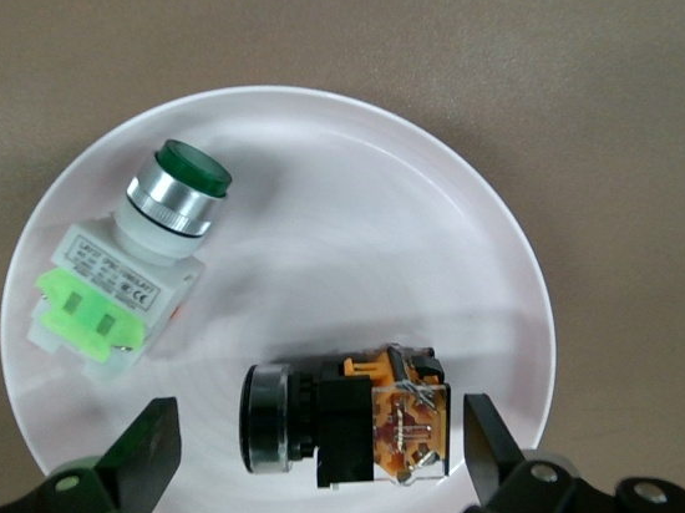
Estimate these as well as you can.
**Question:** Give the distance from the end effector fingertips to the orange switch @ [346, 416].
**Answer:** about 1.4 cm

